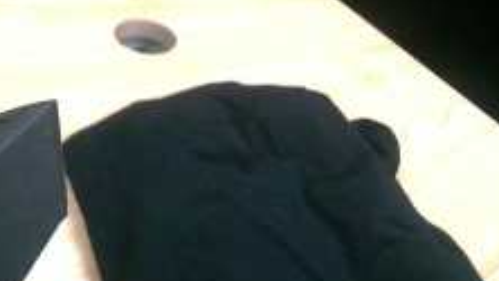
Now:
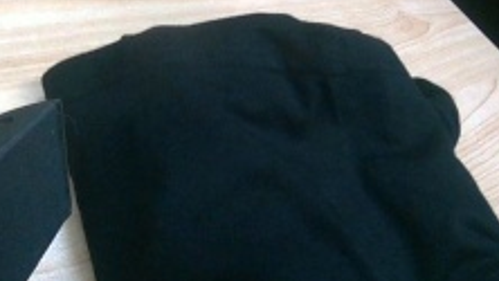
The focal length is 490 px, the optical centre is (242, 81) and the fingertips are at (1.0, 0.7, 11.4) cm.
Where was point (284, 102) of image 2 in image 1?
[233, 143]
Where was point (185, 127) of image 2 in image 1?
[156, 166]
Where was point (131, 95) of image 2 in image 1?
[118, 150]
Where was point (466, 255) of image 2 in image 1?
[385, 243]
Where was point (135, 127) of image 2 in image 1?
[121, 171]
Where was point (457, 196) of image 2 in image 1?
[379, 201]
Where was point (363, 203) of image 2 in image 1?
[304, 214]
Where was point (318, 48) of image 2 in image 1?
[256, 102]
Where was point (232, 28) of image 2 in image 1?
[191, 95]
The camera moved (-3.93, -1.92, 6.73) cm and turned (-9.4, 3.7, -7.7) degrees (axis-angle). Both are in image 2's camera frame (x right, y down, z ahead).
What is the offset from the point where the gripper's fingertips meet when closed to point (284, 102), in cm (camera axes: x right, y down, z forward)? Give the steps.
In image 1: (233, 143)
Lens distortion: small
Corrected for the turn = (233, 143) rotated by (9.4, -3.7, 7.7) degrees = (199, 59)
Shift in x = 199 - 284 = -85 px
Pixels from centre = 199 - 242 = -43 px
Depth = (focal length * move right - pixels from centre * move ahead) / shift = (490 * (-3.93) - (-43) * 6.73) / (-85) = (-1925.7 - (-289.39)) / (-85) = -1636.31 / (-85) = 19.3 cm
Right of the camera = (x - centre x) * depth / focal length = (284 - 242) * 19.3 / 490 = 1.7 cm
Down from the camera = (y - centre y) * depth / focal length = (102 - 81) * 19.3 / 490 = 0.8 cm
Offset = (right, down, depth) - fingertips = (1.7, 0.8, 19.3) - (1.0, 0.7, 11.4) = (0.7, 0.1, 7.9) cm
Would the fingertips close on that exact spot? no
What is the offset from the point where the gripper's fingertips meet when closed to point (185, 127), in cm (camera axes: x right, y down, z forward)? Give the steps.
In image 1: (156, 166)
Lens distortion: small
Corrected for the turn = (156, 166) rotated by (9.4, -3.7, 7.7) degrees = (119, 71)
Shift in x = 119 - 185 = -66 px
Pixels from centre = 119 - 242 = -123 px
Depth = (focal length * move right - pixels from centre * move ahead) / shift = (490 * (-3.93) - (-123) * 6.73) / (-66) = (-1925.7 - (-827.79)) / (-66) = -1097.91 / (-66) = 16.6 cm
Right of the camera = (x - centre x) * depth / focal length = (185 - 242) * 16.6 / 490 = -1.9 cm
Down from the camera = (y - centre y) * depth / focal length = (127 - 81) * 16.6 / 490 = 1.6 cm
Offset = (right, down, depth) - fingertips = (-1.9, 1.6, 16.6) - (1.0, 0.7, 11.4) = (-2.9, 0.9, 5.2) cm
Would the fingertips close on that exact spot? no
